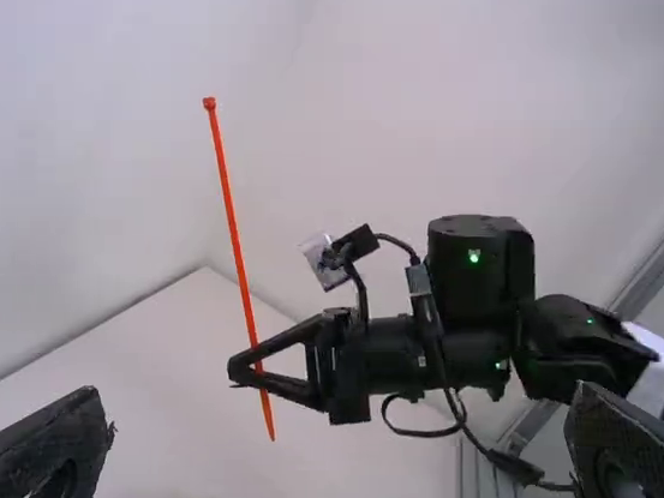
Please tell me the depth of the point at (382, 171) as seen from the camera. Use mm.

949

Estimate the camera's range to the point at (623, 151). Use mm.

821

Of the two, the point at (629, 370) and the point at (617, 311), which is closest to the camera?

point at (629, 370)

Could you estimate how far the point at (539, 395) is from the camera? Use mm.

316

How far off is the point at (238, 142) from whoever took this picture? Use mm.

925

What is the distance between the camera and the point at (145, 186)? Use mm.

707

